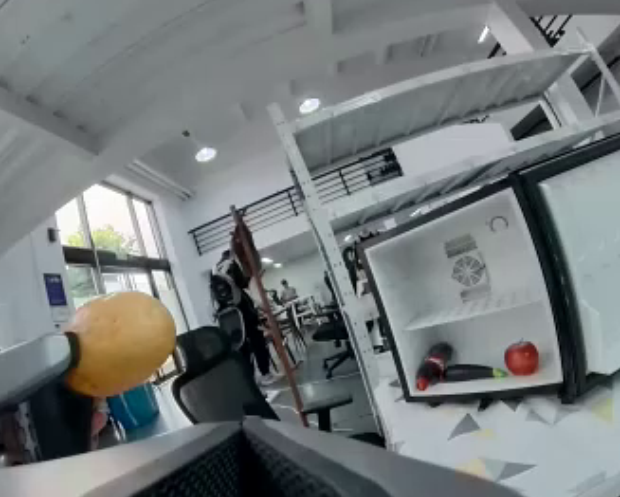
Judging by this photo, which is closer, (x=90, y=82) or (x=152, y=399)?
(x=90, y=82)

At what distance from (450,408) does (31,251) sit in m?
4.164

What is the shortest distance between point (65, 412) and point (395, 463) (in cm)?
23.3

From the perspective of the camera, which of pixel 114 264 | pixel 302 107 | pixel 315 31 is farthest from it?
pixel 302 107

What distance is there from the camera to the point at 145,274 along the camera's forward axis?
5.186 metres

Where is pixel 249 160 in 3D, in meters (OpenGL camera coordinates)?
(-1.323, 2.027, -6.337)

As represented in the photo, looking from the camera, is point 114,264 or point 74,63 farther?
point 114,264

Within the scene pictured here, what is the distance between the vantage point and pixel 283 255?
6.199 metres

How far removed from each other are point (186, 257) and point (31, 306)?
4.059 m

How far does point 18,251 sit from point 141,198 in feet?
12.657

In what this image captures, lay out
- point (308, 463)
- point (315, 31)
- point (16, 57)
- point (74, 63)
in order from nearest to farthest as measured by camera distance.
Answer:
point (308, 463) → point (16, 57) → point (74, 63) → point (315, 31)

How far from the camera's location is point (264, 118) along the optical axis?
5676 mm

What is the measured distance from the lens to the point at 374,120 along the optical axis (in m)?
1.410

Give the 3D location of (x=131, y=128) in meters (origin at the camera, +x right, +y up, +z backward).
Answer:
(-1.303, 0.959, -1.840)

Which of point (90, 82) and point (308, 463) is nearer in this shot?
point (308, 463)

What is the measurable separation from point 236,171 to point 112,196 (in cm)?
280.7

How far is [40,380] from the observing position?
0.368 ft

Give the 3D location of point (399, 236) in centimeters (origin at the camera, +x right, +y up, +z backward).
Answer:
(21.7, 3.1, -70.8)

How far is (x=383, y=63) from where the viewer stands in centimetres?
470.6

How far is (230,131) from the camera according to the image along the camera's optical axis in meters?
5.872

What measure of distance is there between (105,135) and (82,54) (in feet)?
2.493

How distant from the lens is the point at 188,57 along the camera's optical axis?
65.27 inches

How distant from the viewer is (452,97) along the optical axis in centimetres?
143.8
